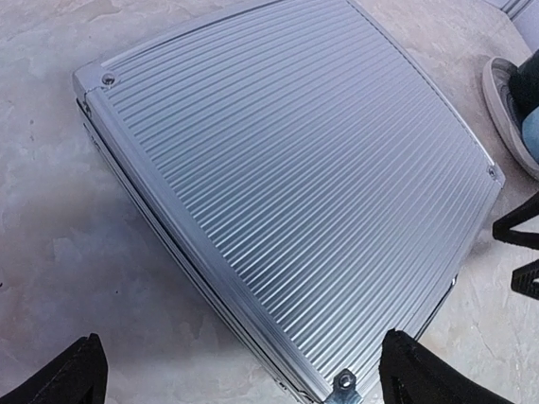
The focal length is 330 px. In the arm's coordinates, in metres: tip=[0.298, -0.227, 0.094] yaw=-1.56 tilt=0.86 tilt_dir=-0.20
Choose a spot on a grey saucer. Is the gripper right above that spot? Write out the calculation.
Grey saucer: at (501, 107)
Going straight down, the gripper lands at: (204, 340)
Gap right in the picture ≈ 0.321 m
Gap up in the picture ≈ 0.201 m
Picture right, in the arm's axes = (cos(yaw), sin(yaw)) = (cos(-1.56), sin(-1.56)) = (0.011, -1.000)
Picture up, in the arm's axes = (-sin(yaw), cos(yaw)) = (1.000, 0.011)
Move = gap right * picture right + gap up * picture up = 0.321 * (0.011, -1.000) + 0.201 * (1.000, 0.011) = (0.205, -0.319) m
Target = tip + move = (0.298, -0.227) + (0.205, -0.319) = (0.503, -0.546) m
Distance to move = sqrt(0.205^2 + (-0.319)^2) = 0.379 m
Lined up (within 0.02 m)? 0.379 >= 0.02, so no
